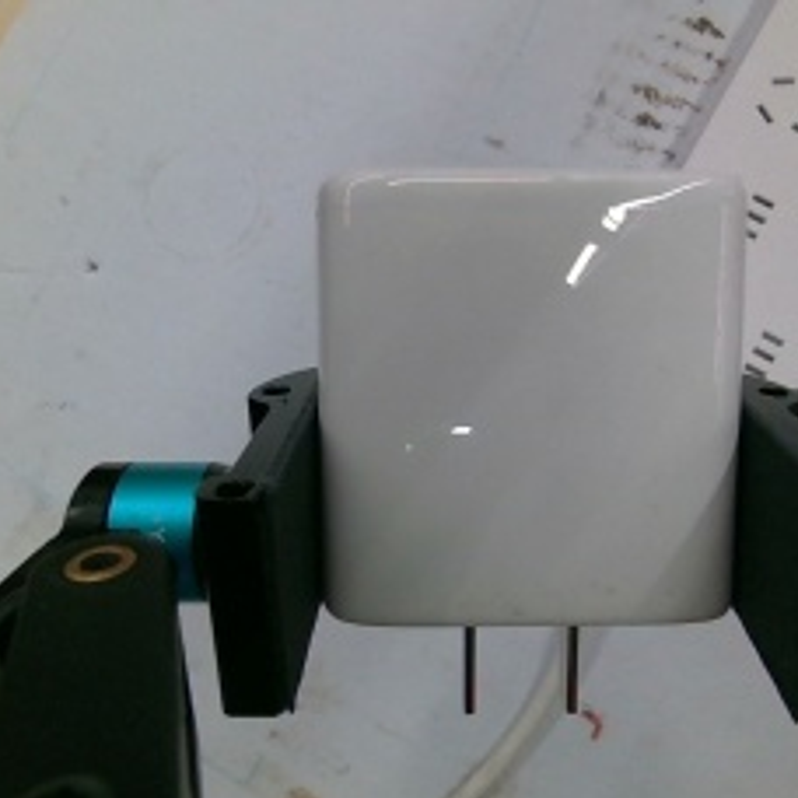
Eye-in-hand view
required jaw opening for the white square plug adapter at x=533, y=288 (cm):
5
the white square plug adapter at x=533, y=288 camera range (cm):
9
